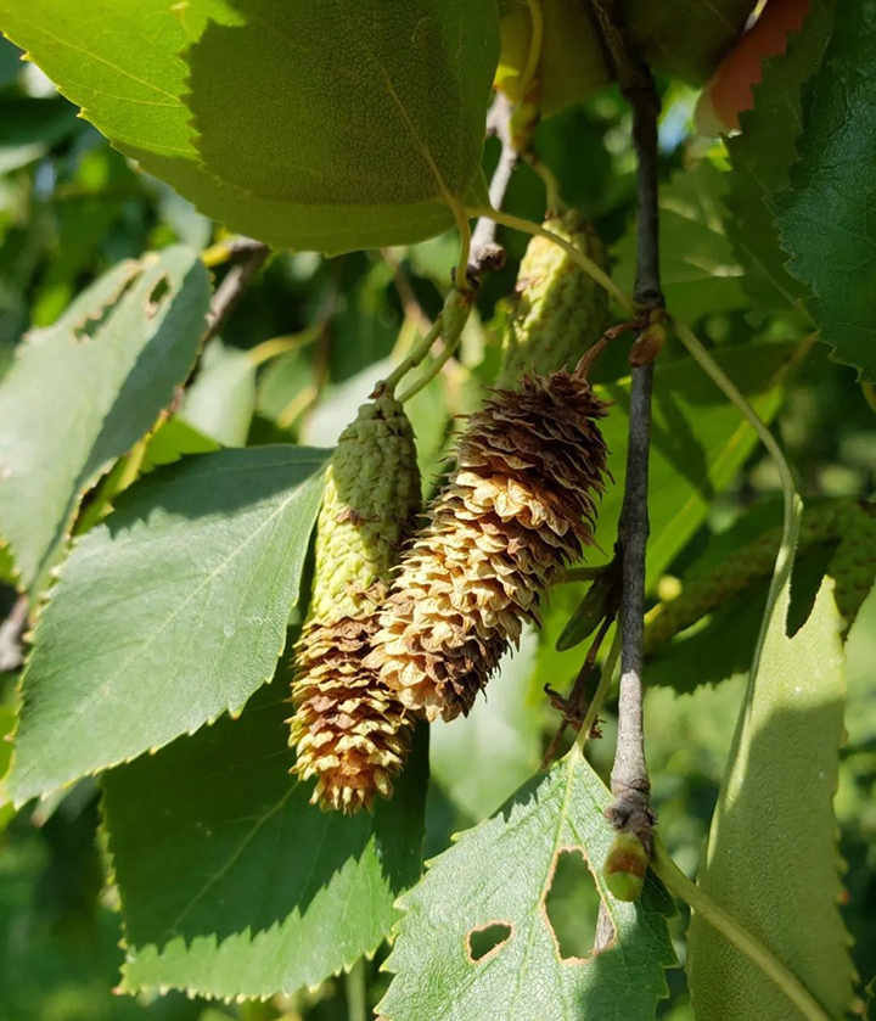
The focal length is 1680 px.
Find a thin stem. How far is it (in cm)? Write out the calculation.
Location: (633, 612)
Edge pixels: (640, 368), (644, 842)
Apparent size = √((644 - 640)² + (842 - 368)²) = 474 px
Actual size ≈ 2.9 cm
Distance = focal length × actual size / apparent size = 1680 × 2.9 / 474 = 10.3 cm
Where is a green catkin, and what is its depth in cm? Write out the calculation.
Location: (346, 612)
Edge pixels: (335, 806), (382, 393)
Apparent size = √((382 - 335)² + (806 - 393)²) = 416 px
Actual size ≈ 2.8 cm
Distance = focal length × actual size / apparent size = 1680 × 2.8 / 416 = 11.3 cm
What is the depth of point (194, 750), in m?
0.126
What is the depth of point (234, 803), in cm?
12.5
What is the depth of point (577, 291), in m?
0.131
